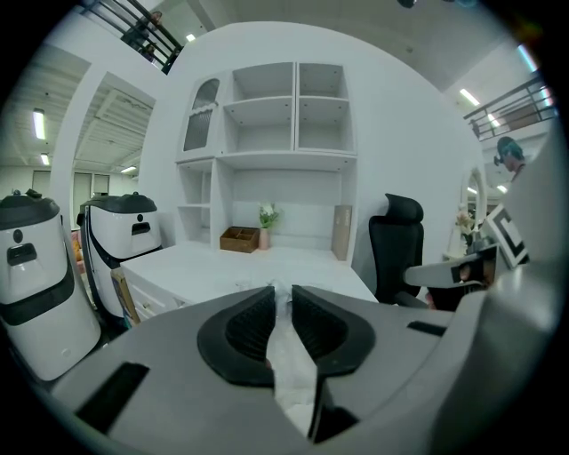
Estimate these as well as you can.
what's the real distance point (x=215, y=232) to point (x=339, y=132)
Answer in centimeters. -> It's about 94.7 cm.
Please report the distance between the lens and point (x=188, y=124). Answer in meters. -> I'd estimate 0.587 m.
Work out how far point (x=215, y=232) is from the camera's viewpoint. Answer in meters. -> It's about 0.676 m away.
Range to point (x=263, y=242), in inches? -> I'd say 30.3 in.
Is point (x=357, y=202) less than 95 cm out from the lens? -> Yep.
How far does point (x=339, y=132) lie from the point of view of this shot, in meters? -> Around 0.708 m.
